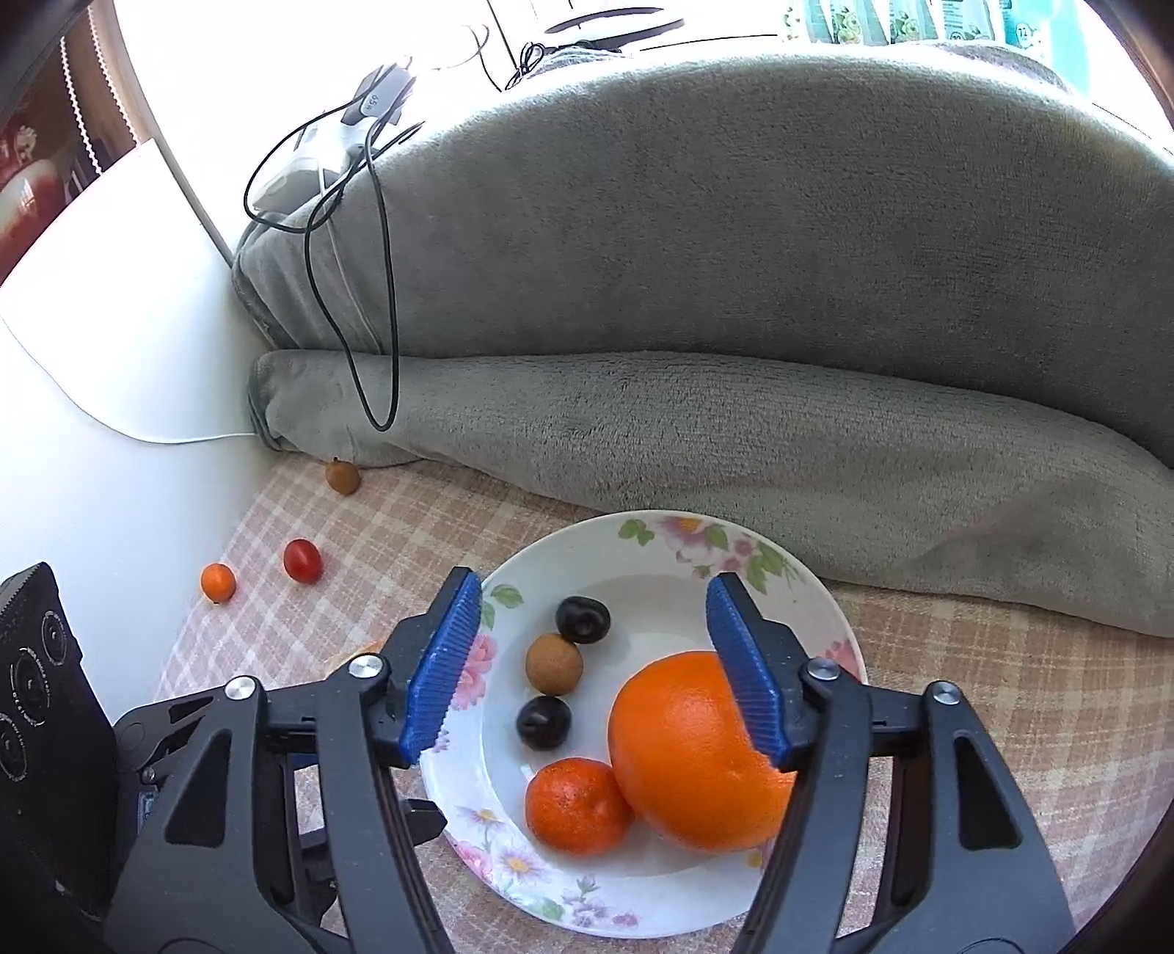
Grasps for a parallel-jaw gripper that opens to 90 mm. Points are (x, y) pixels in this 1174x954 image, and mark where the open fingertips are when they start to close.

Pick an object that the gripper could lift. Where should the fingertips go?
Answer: [[326, 486], [370, 484]]

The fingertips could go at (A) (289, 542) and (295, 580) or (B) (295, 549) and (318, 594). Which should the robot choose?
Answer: B

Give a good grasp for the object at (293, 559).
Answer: [[309, 597], [311, 539]]

